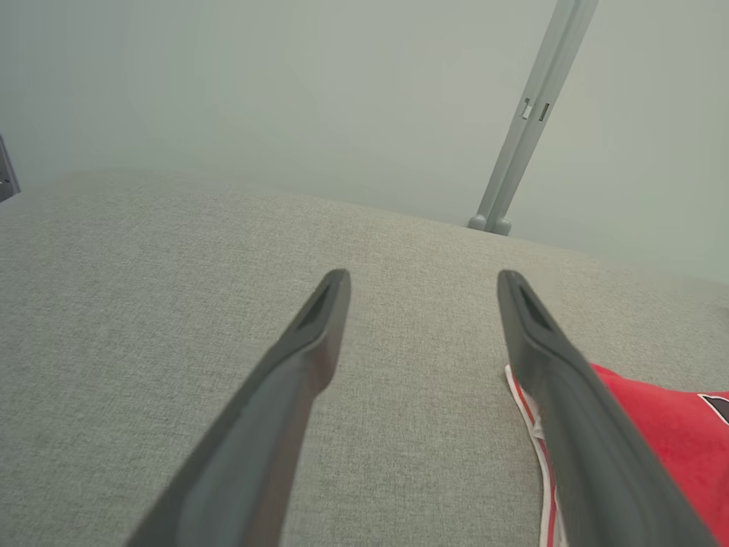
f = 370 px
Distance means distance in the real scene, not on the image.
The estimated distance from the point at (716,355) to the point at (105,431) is 52 cm.
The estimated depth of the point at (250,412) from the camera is 7 cm.
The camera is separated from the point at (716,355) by 34 cm.
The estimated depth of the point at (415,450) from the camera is 23 cm.
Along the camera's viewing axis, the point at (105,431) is 21 cm out.
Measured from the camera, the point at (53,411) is 22 cm away.
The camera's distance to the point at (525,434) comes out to 24 cm.
